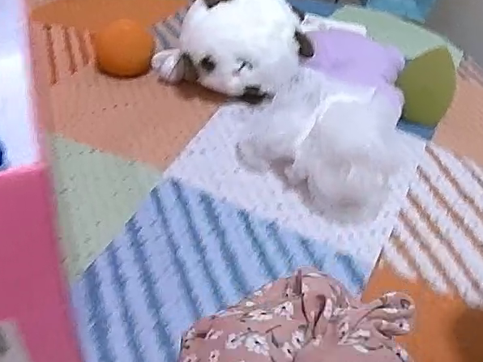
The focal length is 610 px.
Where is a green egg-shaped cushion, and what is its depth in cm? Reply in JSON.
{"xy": [428, 81], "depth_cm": 37.5}
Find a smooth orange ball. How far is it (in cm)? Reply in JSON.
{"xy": [122, 48], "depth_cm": 36.1}
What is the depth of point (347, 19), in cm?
52.3
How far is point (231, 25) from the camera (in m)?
0.322
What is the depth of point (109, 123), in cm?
33.7
